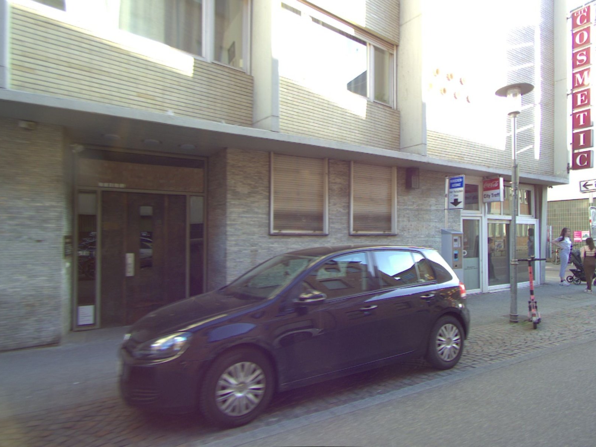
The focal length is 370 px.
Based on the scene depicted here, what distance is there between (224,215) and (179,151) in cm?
156

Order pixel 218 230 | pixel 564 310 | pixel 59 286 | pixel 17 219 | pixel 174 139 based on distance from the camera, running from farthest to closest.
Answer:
pixel 564 310 → pixel 218 230 → pixel 174 139 → pixel 59 286 → pixel 17 219

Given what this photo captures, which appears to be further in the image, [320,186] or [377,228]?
[377,228]

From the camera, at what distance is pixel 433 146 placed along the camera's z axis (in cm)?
869

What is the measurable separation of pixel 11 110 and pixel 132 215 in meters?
2.26

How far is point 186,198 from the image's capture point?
719cm

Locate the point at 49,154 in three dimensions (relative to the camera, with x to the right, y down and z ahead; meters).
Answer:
(-3.56, -0.96, 5.51)

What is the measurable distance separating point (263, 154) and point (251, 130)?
3.09ft

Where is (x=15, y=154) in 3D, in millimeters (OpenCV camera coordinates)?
(-3897, -911, 5334)

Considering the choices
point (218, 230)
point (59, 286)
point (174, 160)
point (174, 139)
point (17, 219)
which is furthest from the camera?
point (174, 160)

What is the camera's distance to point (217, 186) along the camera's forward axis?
6903 mm

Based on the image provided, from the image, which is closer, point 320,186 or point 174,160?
point 320,186

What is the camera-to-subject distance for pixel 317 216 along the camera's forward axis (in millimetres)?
7629

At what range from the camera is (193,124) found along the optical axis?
18.6ft

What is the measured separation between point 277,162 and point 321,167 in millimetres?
975

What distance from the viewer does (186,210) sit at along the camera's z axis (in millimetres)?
7249

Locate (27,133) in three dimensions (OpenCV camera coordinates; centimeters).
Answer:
(-376, -121, 537)

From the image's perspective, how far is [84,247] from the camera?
1032 cm

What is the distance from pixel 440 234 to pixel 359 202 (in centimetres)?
212

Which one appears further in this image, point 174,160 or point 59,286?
point 174,160

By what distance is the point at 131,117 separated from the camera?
5330 millimetres

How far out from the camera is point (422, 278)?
170 inches

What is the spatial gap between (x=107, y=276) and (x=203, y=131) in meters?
2.99
